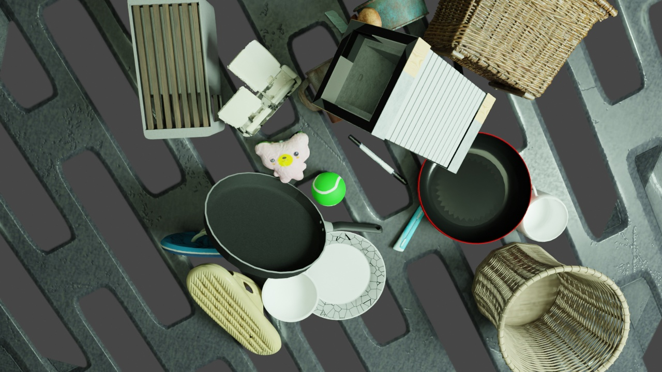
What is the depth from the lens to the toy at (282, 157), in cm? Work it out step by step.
Edges: (255, 152), (310, 152)
Actual size across the view ~ 10.4 cm
Size in pixels = 310 - 255 = 55 px
Focal length ~ 470 px
Depth = focal length * actual size / size in pixels = 470 * 10.4 / 55 = 88.9 cm
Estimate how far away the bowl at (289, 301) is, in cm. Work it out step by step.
Edges: (261, 298), (318, 298)
Actual size across the view ~ 11.2 cm
Size in pixels = 318 - 261 = 57 px
Depth = focal length * actual size / size in pixels = 470 * 11.2 / 57 = 92.4 cm
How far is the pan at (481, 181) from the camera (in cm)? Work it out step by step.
Edges: (416, 189), (532, 189)
Actual size across the view ~ 21.9 cm
Size in pixels = 532 - 416 = 116 px
Depth = focal length * actual size / size in pixels = 470 * 21.9 / 116 = 88.7 cm
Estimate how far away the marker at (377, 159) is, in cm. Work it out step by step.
Edges: (348, 135), (407, 184)
Actual size across the view ~ 15.0 cm
Size in pixels = sqrt((407 - 348)**2 + (184 - 135)**2) = 77 px
Depth = focal length * actual size / size in pixels = 470 * 15.0 / 77 = 91.6 cm
